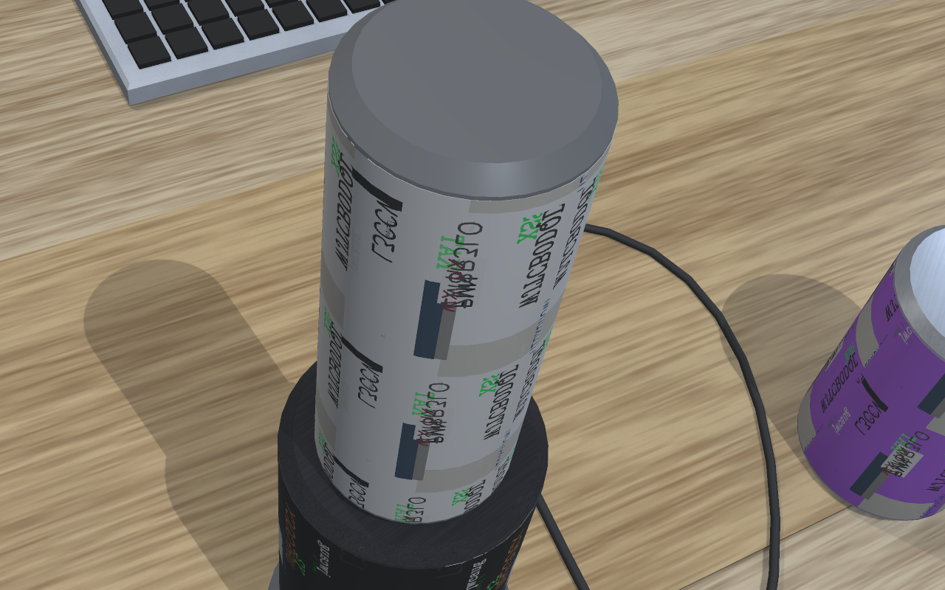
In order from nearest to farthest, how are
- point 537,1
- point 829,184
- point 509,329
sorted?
point 509,329 < point 829,184 < point 537,1

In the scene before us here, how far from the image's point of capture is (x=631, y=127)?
1.996 ft

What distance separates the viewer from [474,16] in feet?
0.72

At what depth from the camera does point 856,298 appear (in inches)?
22.01

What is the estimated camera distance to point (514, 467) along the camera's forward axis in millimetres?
317

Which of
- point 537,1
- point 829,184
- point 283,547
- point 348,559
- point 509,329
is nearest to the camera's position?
point 509,329

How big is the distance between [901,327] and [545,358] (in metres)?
0.15

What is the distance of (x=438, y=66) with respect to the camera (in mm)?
210

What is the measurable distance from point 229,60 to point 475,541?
355 mm

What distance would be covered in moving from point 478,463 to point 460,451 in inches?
0.43

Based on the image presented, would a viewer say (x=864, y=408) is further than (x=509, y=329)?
Yes

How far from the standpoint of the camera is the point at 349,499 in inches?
11.82

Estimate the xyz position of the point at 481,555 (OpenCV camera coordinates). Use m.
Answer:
(0.002, 0.068, 0.306)

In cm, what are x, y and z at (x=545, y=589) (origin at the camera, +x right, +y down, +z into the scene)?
(2.8, 11.3, 45.2)

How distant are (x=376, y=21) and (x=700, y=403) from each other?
0.33m

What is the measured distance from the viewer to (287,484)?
1.016ft

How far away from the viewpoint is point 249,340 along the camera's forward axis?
1.648 feet

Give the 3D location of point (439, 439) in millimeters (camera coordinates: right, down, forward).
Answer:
(-7, 32, 264)

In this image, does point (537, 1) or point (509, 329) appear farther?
point (537, 1)

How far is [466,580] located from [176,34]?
0.37 meters

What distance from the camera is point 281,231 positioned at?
53.9cm

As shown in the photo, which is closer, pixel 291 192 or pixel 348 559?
pixel 348 559

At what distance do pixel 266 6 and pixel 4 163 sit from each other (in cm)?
15.5
